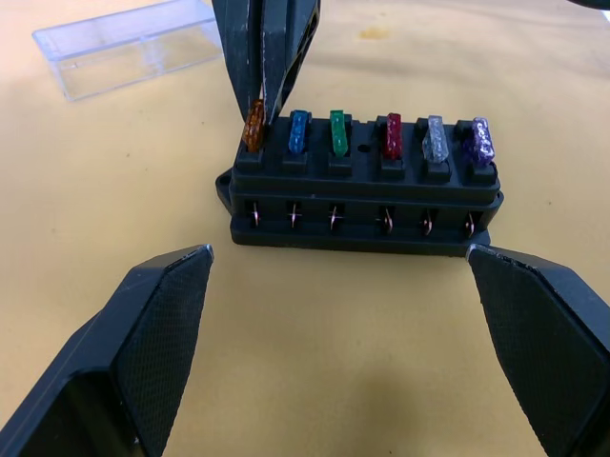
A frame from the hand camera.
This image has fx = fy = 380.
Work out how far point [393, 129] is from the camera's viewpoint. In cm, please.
It's 12.9 centimetres away.
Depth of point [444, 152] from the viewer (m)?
Its depth is about 0.125 metres.
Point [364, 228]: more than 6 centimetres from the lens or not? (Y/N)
Y.
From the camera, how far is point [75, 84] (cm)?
Somewhere near 20.3 centimetres.
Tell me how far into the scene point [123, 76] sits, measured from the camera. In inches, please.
Looks like 8.2 inches.
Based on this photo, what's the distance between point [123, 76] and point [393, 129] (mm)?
It's about 163 millimetres.
